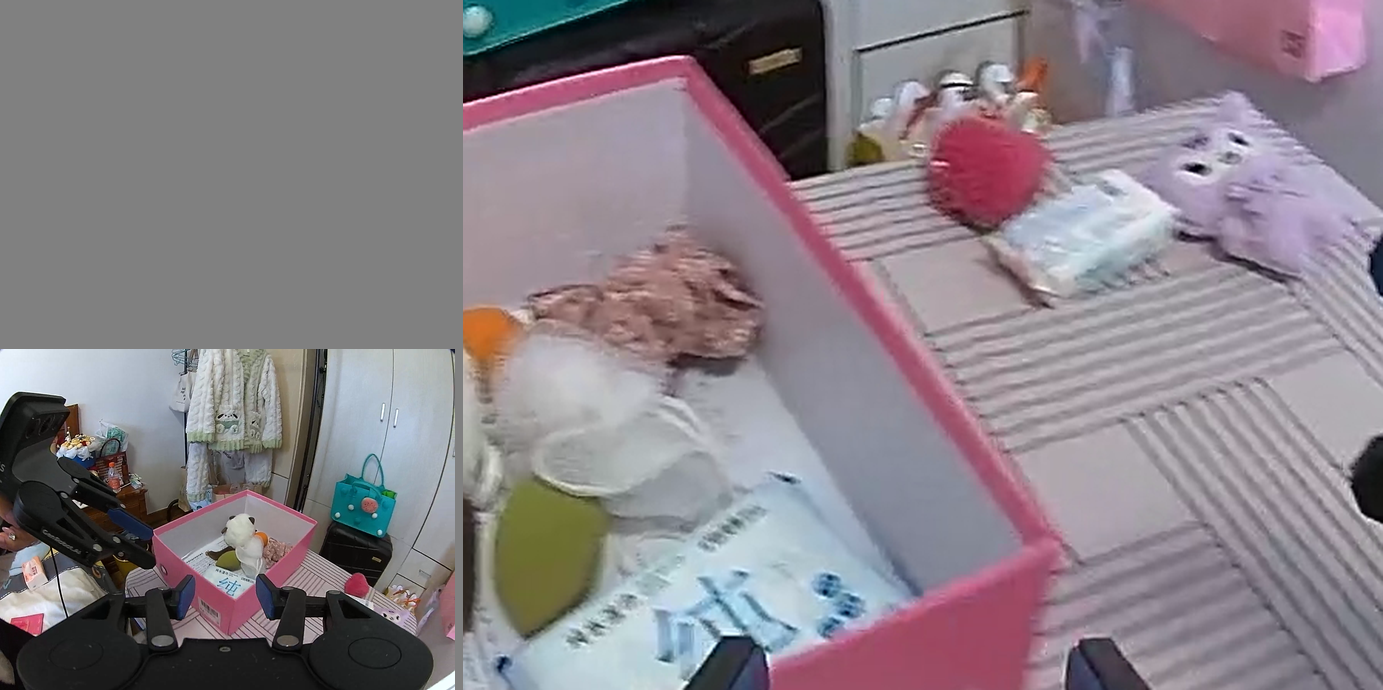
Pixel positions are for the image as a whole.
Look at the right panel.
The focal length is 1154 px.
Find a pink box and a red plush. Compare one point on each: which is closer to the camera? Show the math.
Pink box: pixel (901, 634), depth ≈ 26.9 cm
Red plush: pixel (985, 168), depth ≈ 54.9 cm
Depths: 26.9 < 54.9
Answer: pink box
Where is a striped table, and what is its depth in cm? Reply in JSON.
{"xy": [1209, 435], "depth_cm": 46.6}
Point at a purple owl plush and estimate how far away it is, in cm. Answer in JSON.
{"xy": [1248, 183], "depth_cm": 54.4}
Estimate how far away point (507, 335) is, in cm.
44.2
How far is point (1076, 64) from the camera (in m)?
1.421
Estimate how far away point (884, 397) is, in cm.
35.8
